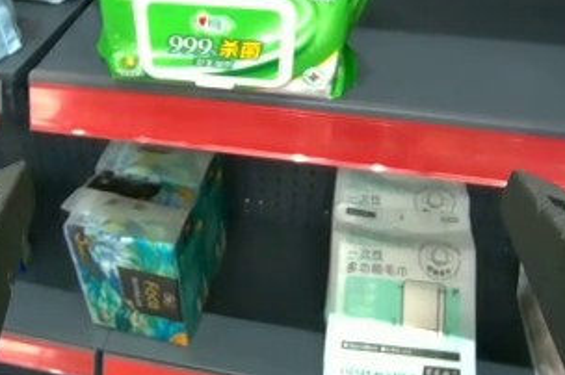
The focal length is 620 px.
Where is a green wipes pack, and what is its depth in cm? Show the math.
Position in the image: (233, 10)
Edge pixels: (103, 10), (357, 18)
Size in pixels = sqrt((357 - 103)^2 + (18 - 10)^2) = 254 px
Physical size ≈ 17.8 cm
Distance = focal length * physical size / size in pixels = 620 * 17.8 / 254 = 43.4 cm
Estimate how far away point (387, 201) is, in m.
0.767
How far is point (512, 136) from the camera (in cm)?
43.4
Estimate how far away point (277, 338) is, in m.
0.752
